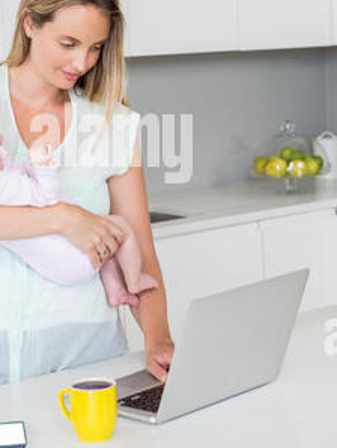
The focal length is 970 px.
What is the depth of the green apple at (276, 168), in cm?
369.3
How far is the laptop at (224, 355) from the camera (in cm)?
158.8
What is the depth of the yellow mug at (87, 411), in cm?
144.9
